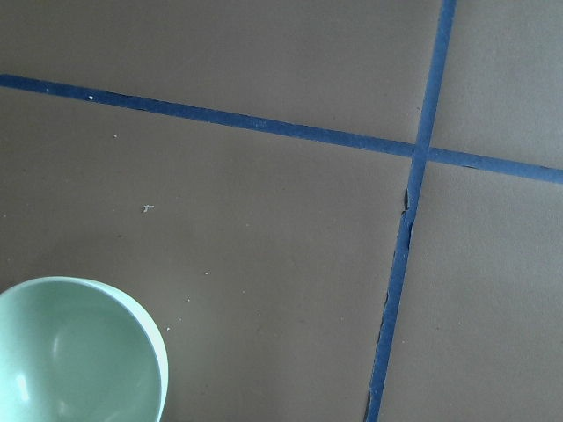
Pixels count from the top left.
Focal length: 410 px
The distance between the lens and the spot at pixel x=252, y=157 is 305 mm.
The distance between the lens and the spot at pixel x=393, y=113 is 300 mm.
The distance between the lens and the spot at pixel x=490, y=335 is 296 mm.
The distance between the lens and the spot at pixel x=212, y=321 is 308 mm.
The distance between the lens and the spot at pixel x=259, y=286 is 305 mm.
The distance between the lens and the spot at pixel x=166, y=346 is 311 mm.
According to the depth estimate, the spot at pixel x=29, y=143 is 315 mm from the camera.
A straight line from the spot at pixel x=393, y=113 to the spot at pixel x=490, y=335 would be 177 mm long.
